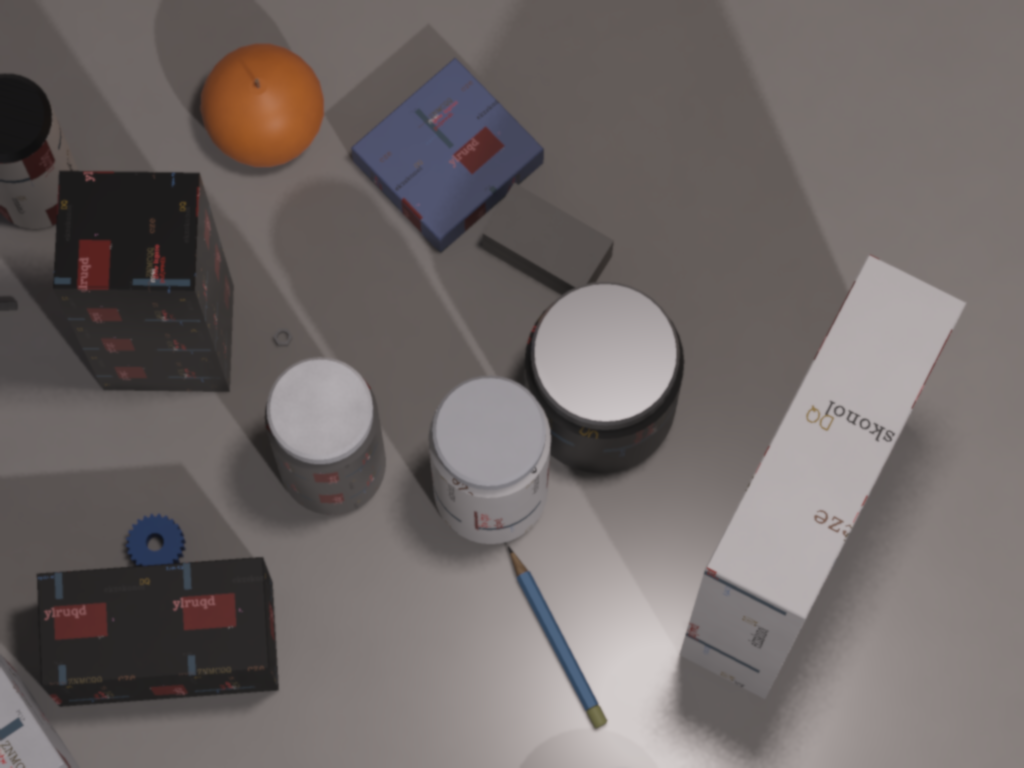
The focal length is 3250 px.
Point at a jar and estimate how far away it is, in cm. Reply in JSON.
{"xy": [326, 435], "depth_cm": 176.0}
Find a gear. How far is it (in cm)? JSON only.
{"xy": [150, 532], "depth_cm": 187.8}
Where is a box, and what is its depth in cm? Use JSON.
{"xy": [144, 279], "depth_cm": 170.1}
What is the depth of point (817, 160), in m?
1.95
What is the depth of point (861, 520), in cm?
189.3
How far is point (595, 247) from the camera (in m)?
1.90
